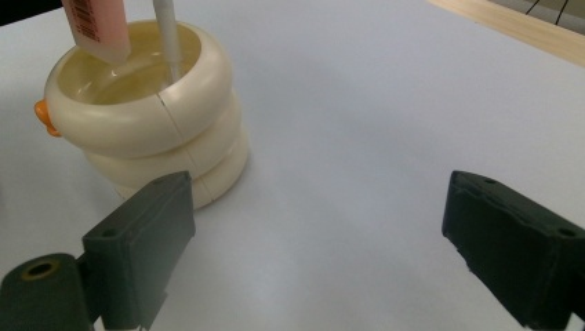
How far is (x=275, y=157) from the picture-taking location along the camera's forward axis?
24.4cm

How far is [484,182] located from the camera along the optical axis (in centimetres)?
8.3

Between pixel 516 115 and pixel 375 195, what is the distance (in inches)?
6.07

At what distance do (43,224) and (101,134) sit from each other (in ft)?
0.429

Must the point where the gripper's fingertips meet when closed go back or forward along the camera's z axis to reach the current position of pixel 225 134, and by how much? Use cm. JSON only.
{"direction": "forward", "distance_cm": 7.5}

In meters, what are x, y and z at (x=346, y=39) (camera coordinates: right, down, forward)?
(0.062, -0.143, 0.339)

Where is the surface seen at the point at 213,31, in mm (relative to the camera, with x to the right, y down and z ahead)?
(-95, -162, 361)

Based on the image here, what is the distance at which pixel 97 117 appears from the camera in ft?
0.465

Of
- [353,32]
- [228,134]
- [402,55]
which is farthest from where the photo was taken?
[353,32]

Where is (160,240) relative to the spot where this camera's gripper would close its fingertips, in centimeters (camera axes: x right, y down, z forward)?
(-4.1, 1.2, -3.9)

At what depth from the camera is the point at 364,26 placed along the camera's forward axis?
352 millimetres

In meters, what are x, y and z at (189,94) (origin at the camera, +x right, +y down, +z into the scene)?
(-0.052, -0.036, 0.152)

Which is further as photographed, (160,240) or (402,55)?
(402,55)

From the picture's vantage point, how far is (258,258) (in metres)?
0.196

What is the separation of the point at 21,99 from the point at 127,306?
35.1cm

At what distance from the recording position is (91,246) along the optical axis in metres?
0.060

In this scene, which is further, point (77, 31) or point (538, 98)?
point (538, 98)

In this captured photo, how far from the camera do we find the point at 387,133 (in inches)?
10.02

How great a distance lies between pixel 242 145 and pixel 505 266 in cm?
17.6

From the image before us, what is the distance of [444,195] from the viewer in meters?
0.218

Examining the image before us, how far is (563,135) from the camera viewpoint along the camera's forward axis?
0.801 ft

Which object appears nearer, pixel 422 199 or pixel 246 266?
pixel 246 266

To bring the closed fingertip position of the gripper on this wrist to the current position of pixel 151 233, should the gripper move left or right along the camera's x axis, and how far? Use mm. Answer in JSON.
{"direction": "left", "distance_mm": 41}

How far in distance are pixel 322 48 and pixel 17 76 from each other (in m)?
0.333

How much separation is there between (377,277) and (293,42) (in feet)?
0.871

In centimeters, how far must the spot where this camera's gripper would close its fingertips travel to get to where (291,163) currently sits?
12.9

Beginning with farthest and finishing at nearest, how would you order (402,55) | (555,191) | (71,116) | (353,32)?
1. (353,32)
2. (402,55)
3. (555,191)
4. (71,116)
